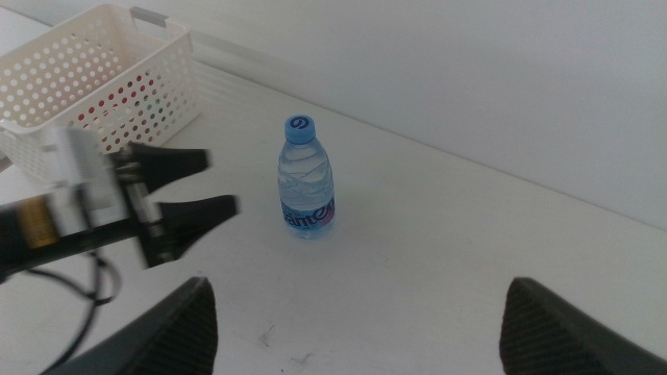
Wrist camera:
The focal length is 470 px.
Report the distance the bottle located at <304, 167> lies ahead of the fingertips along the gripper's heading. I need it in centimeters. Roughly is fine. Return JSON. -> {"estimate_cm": 38}
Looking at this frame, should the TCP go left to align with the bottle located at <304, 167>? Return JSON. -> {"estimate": true}
